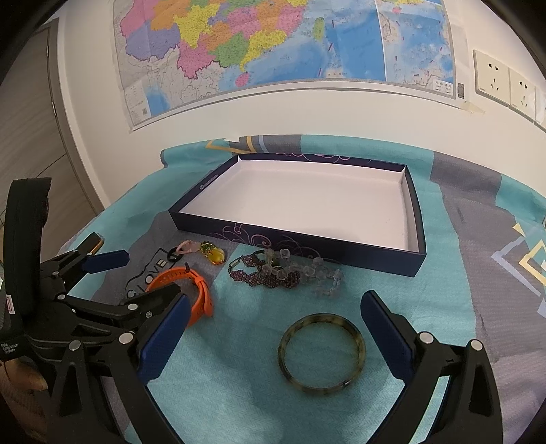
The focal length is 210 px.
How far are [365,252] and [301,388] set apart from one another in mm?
119

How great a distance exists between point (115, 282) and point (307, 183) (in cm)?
30.4

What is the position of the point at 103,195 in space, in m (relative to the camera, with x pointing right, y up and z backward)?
(-1.143, 0.274, -1.040)

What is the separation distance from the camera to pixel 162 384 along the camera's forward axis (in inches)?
4.69

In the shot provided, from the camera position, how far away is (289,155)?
0.334 meters

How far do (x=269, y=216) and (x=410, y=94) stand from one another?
1.055 ft

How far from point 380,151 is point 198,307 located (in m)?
0.363

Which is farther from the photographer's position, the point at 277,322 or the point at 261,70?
the point at 261,70

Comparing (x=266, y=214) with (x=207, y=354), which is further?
(x=266, y=214)

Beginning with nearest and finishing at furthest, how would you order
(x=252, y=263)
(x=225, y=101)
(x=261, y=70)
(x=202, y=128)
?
(x=252, y=263), (x=261, y=70), (x=225, y=101), (x=202, y=128)

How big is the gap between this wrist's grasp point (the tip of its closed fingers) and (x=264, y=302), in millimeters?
48

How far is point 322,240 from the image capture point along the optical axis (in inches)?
6.99

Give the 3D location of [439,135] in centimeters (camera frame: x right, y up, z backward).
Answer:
(29.4, 17.9, -25.4)

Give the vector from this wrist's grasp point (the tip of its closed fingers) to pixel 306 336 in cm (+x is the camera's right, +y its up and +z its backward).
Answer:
(2.3, -3.9, -1.5)

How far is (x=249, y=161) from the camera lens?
369mm

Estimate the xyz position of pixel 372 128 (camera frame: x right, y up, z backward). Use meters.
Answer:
(0.177, 0.195, -0.311)

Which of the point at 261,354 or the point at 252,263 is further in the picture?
the point at 252,263

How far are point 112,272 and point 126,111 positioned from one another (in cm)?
65.5

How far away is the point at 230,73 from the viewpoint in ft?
1.107

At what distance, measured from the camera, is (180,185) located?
387 mm

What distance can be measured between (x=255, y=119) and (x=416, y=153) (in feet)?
1.080

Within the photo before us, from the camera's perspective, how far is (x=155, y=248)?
0.812ft

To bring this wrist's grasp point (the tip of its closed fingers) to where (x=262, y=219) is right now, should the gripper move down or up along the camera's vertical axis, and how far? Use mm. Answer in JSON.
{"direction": "up", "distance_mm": 58}

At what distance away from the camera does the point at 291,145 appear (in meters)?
0.382

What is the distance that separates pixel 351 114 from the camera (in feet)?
1.026

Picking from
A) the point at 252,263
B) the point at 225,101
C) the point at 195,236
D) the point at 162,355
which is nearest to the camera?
the point at 162,355

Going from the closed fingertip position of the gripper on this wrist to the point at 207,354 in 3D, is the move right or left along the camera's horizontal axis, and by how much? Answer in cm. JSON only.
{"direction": "left", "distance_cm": 5.4}
